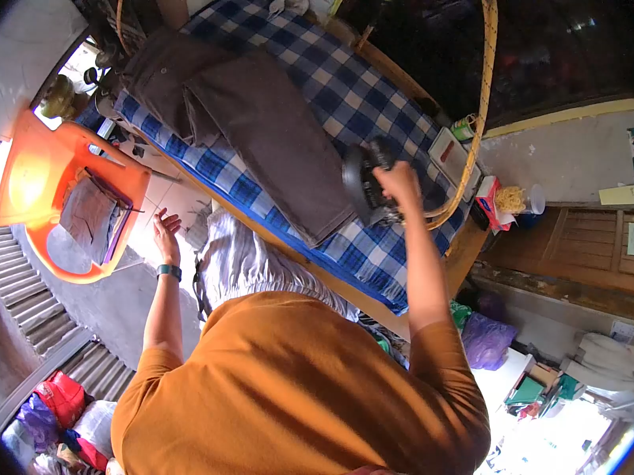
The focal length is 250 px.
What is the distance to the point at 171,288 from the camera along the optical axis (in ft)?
1.36

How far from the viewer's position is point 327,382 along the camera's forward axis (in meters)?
0.18

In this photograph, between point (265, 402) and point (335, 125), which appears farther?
point (335, 125)

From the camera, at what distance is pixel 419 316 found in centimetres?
34.3

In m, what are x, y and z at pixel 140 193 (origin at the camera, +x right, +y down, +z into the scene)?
(-0.644, -0.156, 0.715)

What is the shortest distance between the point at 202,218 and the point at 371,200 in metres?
0.92

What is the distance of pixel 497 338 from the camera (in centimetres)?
98.5

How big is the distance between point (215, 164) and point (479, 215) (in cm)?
78.6

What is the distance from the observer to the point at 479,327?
110.9 centimetres

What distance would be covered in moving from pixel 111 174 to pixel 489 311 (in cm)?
204.3

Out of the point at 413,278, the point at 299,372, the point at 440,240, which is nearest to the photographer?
the point at 299,372

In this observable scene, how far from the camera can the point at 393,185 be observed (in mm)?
454

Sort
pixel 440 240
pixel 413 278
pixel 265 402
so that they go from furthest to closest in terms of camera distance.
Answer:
pixel 440 240 > pixel 413 278 > pixel 265 402

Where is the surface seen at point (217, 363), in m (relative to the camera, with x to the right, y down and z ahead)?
(-0.088, 0.113, 0.184)

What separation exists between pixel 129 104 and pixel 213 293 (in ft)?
1.68

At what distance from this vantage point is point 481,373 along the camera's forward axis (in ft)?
3.35

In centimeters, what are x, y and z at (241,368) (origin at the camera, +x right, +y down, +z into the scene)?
(-6.3, 11.1, 18.0)

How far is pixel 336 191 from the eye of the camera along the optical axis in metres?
0.55

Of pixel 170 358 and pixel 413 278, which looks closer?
pixel 170 358

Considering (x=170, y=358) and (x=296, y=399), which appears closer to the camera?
(x=296, y=399)

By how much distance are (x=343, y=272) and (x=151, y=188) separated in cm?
108.1

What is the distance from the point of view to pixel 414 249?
403 mm

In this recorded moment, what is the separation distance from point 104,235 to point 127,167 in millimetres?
261
